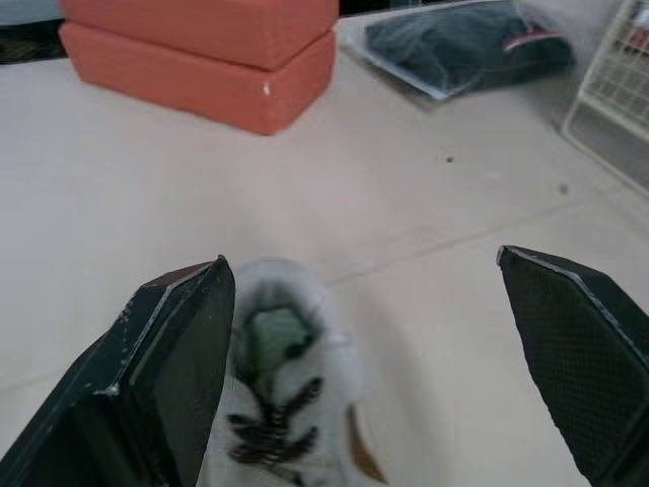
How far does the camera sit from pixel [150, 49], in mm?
354 mm

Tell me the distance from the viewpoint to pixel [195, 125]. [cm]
33.7 cm

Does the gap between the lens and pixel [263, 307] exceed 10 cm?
Yep

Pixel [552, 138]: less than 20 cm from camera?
Nope

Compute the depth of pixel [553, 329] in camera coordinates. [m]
0.078 m

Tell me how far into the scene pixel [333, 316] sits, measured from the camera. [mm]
154 mm

